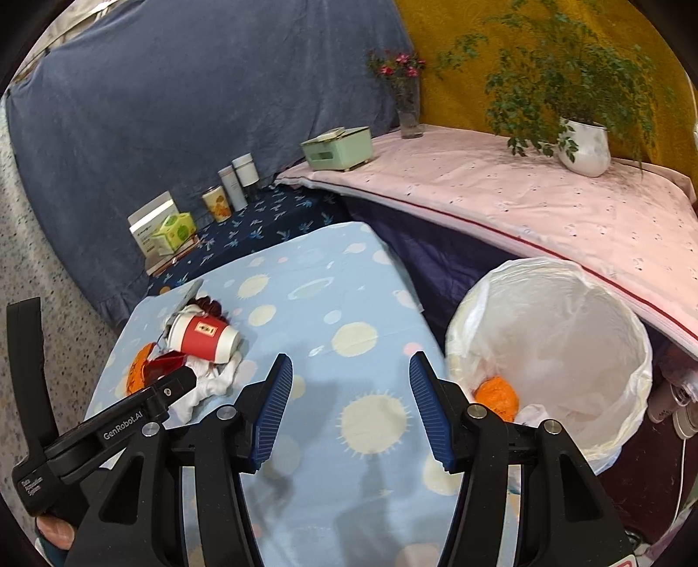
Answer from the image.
How far does the orange wrapper @ 497,395 lie from the point of view of this shot?
=> around 14.9 inches
Which one is more in the foreground, the white-lined bin @ 554,345 or pixel 356,490?
=> pixel 356,490
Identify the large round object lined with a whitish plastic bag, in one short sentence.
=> It is a trash bin.
What distance is pixel 229,90 from the camera at?
=> around 29.1 inches
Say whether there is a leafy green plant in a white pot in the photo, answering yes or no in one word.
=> Yes
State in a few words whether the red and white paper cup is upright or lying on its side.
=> Lying on its side
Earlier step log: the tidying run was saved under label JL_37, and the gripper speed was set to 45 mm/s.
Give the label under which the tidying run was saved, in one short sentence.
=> The tidying run was saved under label JL_37.
